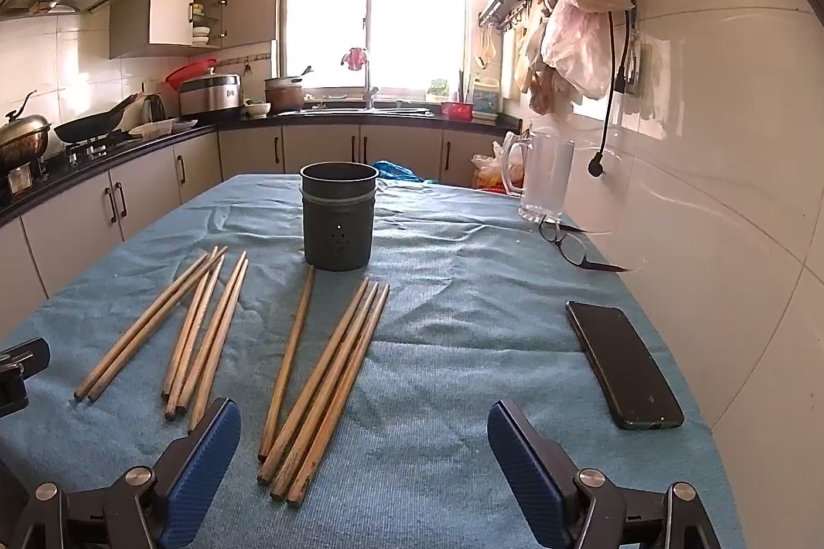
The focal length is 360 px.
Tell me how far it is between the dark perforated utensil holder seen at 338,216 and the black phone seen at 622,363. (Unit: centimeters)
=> 30.0 cm
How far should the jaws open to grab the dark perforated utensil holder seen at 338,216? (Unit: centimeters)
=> 7.3 cm
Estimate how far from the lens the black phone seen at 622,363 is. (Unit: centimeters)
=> 25.0 cm
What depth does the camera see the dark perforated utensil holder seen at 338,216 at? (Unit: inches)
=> 13.6 in
